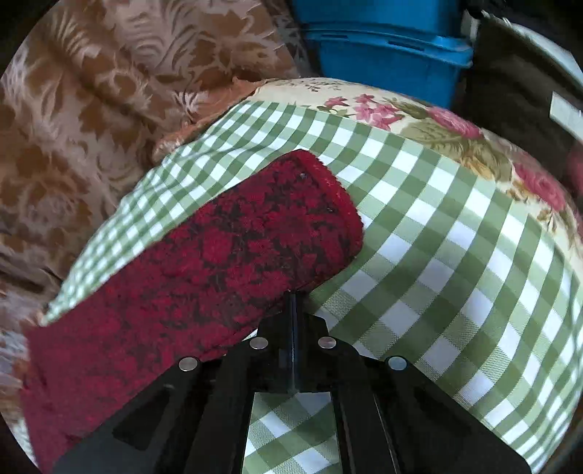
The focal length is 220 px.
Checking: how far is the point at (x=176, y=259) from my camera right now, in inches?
5.7

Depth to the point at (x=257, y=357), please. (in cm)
7.1

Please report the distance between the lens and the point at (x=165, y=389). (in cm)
5.2

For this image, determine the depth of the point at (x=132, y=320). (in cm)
13.5

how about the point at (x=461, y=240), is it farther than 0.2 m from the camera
No

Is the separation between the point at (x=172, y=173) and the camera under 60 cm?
Yes

